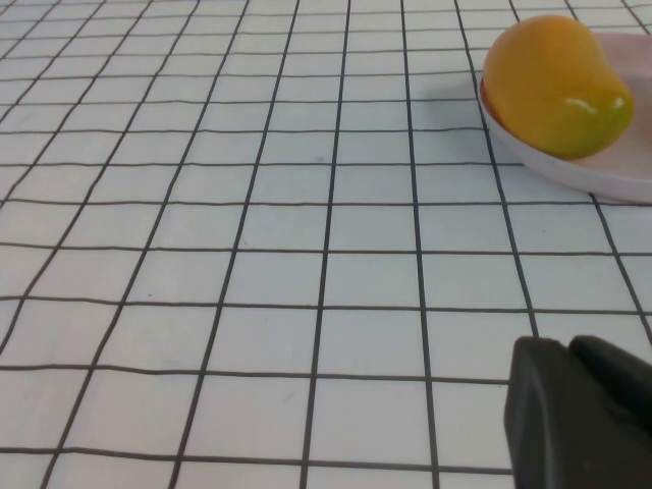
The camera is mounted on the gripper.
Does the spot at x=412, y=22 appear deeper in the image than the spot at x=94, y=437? yep
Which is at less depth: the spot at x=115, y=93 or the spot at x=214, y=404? the spot at x=214, y=404
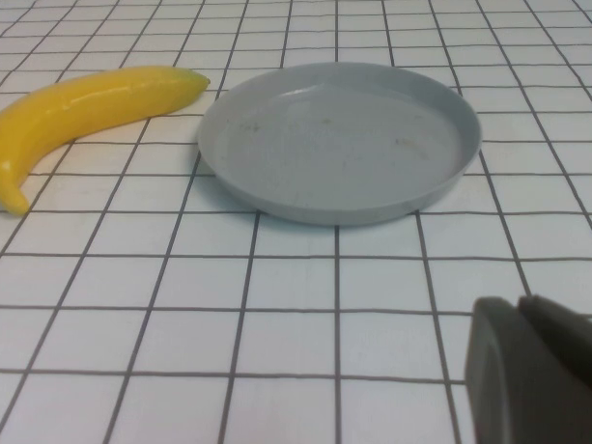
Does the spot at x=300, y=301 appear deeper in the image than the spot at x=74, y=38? nope
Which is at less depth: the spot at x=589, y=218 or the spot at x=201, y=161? the spot at x=589, y=218
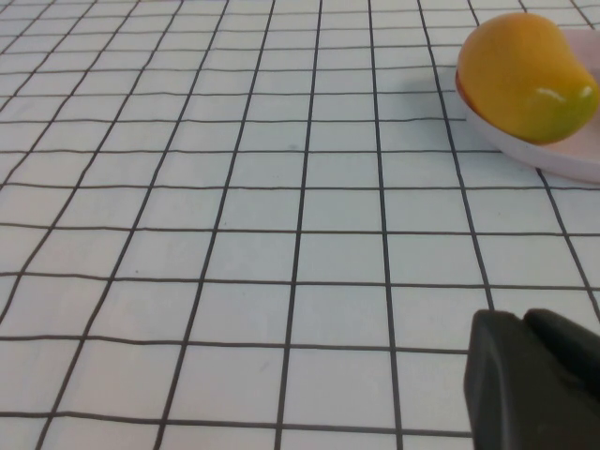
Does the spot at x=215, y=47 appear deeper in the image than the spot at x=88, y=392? yep
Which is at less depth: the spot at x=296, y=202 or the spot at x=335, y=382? the spot at x=335, y=382
